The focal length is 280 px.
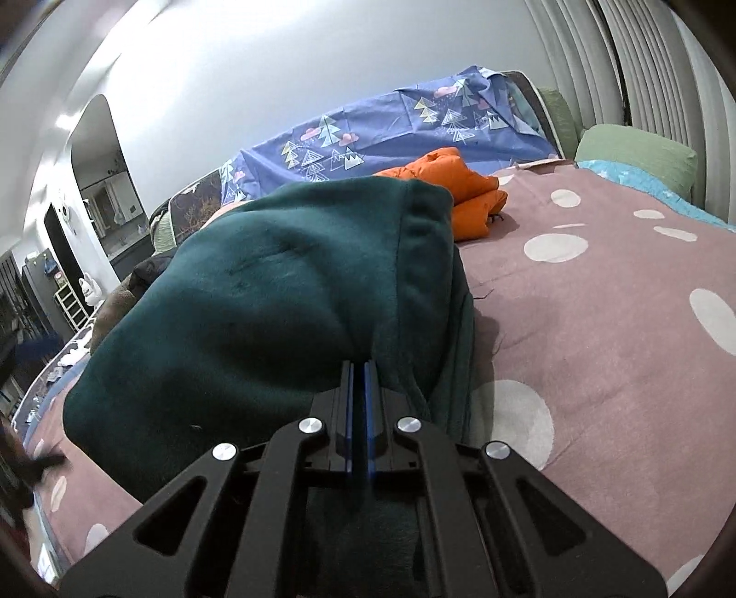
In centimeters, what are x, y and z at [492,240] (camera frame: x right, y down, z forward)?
(15.0, -7.0, 30.3)

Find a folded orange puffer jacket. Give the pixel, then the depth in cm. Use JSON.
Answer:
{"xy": [460, 193], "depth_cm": 31.8}

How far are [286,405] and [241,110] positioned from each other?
1.58 metres

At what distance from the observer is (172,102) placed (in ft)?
3.67

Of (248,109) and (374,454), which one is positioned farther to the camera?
(248,109)

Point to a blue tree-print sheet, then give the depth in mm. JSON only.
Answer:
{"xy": [368, 133], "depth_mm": 999}

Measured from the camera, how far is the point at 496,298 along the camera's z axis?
0.22m

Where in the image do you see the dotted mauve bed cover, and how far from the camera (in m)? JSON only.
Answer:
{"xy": [598, 331], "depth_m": 0.147}

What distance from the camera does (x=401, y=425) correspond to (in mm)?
78

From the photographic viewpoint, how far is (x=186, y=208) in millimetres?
1315

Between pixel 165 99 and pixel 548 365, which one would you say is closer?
pixel 548 365

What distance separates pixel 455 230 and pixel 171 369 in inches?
12.51

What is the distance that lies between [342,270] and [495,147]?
3.378 feet

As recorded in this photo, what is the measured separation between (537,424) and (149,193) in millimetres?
2284

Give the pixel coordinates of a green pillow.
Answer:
[635,152]

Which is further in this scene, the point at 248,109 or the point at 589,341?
the point at 248,109

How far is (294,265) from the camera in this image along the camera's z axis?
0.477ft

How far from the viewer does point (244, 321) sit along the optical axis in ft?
0.40

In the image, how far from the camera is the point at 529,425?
12.9 centimetres

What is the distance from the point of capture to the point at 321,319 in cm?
13.0

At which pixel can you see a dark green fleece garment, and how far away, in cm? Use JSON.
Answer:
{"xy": [276, 294], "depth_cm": 13.2}

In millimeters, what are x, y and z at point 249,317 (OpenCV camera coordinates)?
(-53, 8, 124)
